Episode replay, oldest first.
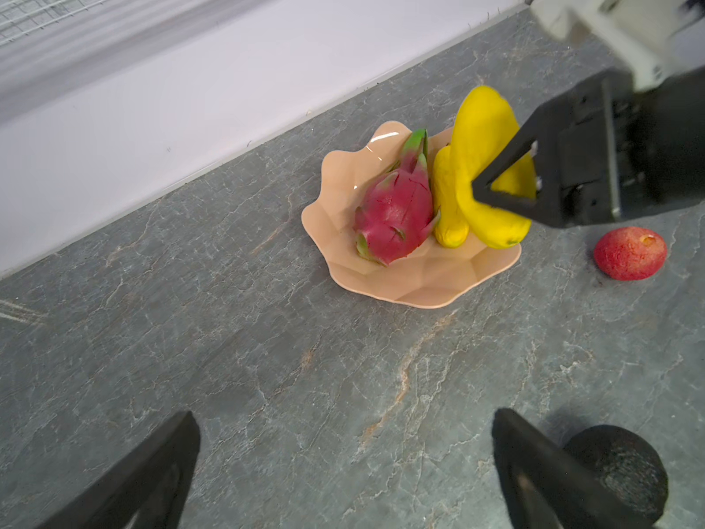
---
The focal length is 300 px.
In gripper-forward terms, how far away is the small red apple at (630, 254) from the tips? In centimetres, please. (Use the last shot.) 21.2
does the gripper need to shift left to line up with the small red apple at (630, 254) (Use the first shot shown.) no
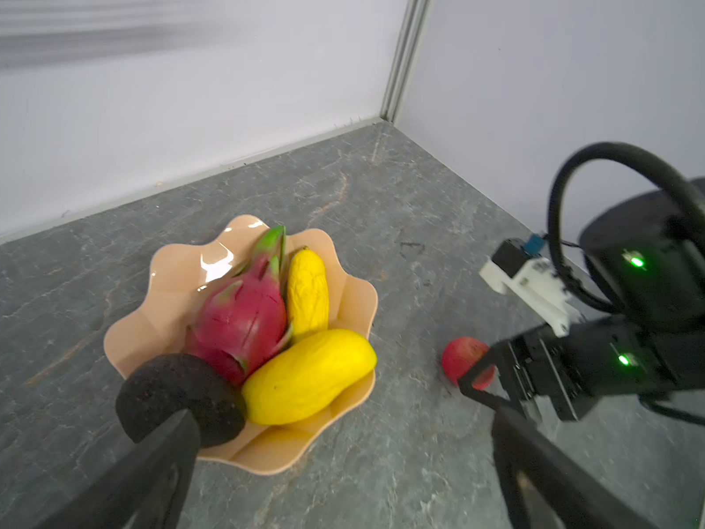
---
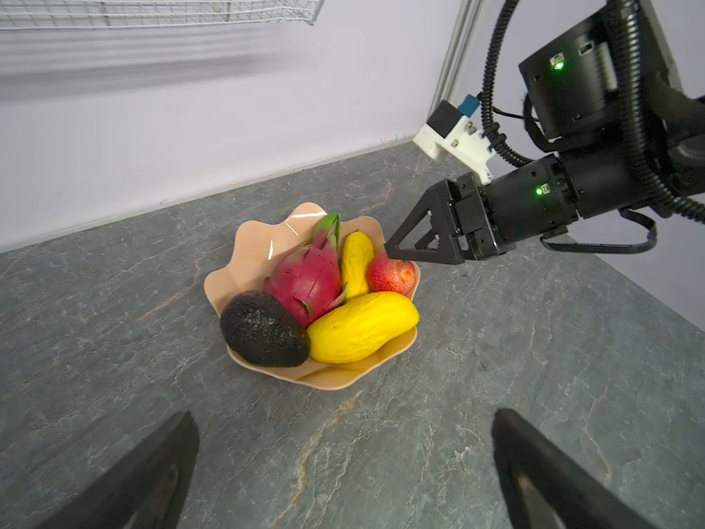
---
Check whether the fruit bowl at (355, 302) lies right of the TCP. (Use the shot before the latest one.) yes
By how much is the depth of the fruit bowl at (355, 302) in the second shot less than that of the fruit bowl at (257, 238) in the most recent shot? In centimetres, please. 6.9
